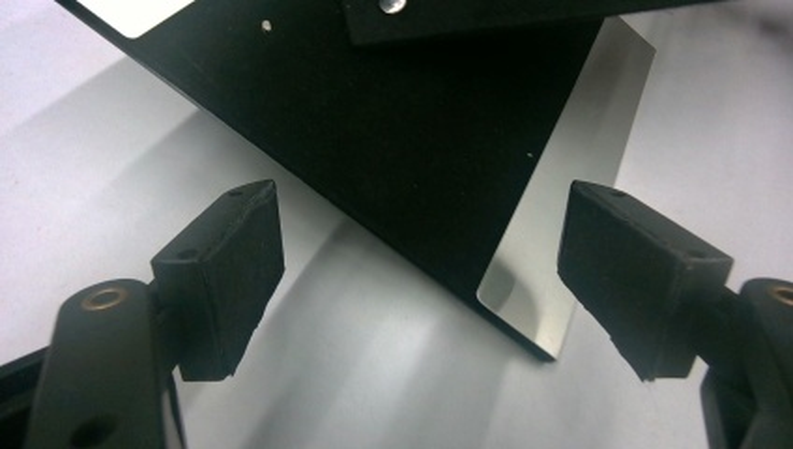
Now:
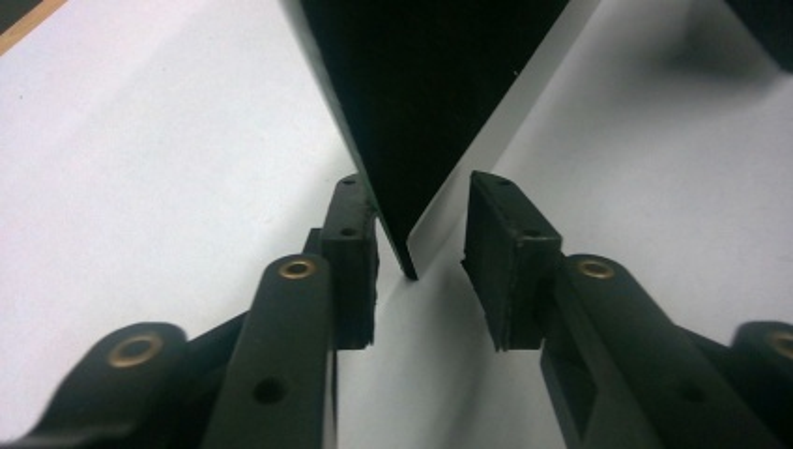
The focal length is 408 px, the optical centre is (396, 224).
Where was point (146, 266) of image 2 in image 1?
[31, 142]
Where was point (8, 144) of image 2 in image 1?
out of view
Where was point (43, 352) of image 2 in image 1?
out of view
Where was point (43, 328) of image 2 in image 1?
out of view
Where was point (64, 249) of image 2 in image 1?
out of view
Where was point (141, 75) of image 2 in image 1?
out of view
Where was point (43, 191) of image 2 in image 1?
out of view
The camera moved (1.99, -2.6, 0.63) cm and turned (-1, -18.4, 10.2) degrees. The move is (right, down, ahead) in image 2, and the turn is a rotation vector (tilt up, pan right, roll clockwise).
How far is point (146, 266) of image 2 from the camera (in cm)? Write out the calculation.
In image 1: (31, 142)
Lens distortion: small
Without the rotation = (31, 142) rotated by (1, 18.4, -10.2) degrees = (211, 194)
Shift in y = 194 - 266 = -72 px
Pixels from centre = 194 - 224 = -30 px
Depth = (focal length · move down - pixels from centre · move ahead) / shift = (408 · (-2.6) - (-30) · 0.63) / (-72) = (-1060.8 - (-18.9)) / (-72) = -1041.9 / (-72) = 14.5 cm
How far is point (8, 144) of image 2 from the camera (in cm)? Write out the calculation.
In image 1: out of view, so can't triangulate
Depth by eye ≈ 20.2 cm
